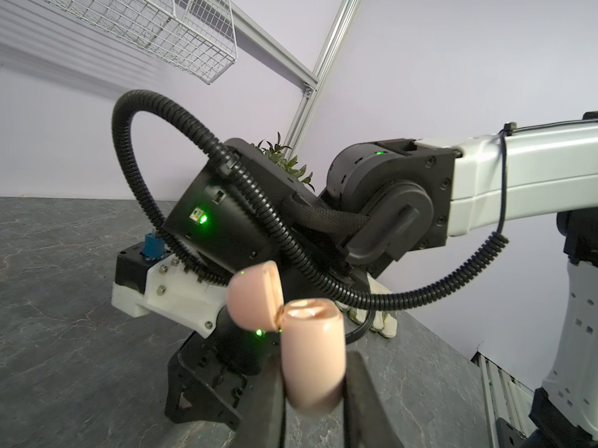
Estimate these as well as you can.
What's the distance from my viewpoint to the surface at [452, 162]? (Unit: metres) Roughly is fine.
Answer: 0.15 metres
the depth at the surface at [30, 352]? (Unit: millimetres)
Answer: 252 millimetres
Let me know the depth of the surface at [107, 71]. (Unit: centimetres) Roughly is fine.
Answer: 45 centimetres
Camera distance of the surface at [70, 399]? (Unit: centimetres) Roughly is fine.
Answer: 24 centimetres
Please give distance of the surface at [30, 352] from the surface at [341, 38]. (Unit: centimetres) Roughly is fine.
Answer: 91 centimetres
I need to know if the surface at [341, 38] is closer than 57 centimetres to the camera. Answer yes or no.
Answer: No
